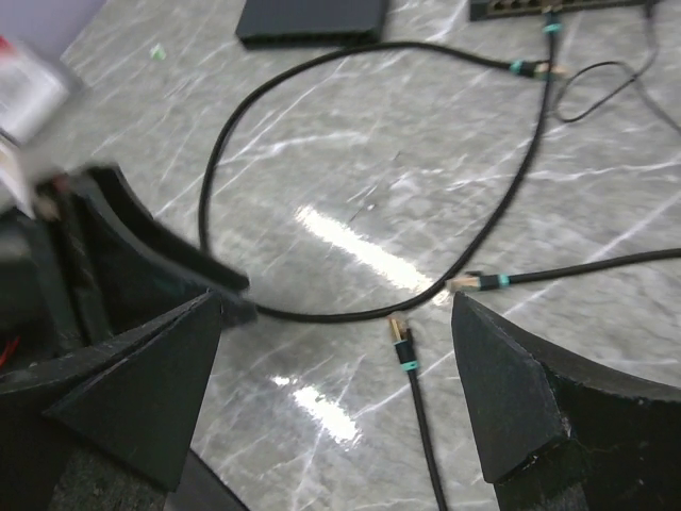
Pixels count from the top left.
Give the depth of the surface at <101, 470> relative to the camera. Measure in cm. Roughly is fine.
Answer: About 8 cm
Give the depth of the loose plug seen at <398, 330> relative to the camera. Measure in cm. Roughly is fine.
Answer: About 32 cm
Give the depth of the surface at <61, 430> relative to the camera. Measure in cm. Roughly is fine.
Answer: About 7 cm
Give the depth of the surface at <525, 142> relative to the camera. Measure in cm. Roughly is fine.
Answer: About 35 cm
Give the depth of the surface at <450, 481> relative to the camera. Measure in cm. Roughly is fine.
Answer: About 29 cm
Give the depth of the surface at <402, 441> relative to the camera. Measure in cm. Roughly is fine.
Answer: About 31 cm
